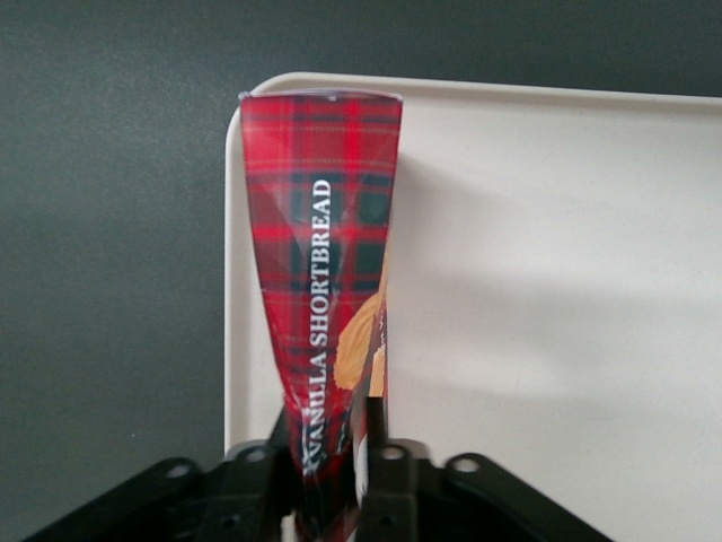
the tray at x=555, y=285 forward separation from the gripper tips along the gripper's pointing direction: 2.4 inches.
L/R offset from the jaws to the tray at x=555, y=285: 4.3 inches right.
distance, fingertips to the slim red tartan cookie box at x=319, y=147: 4.1 inches.
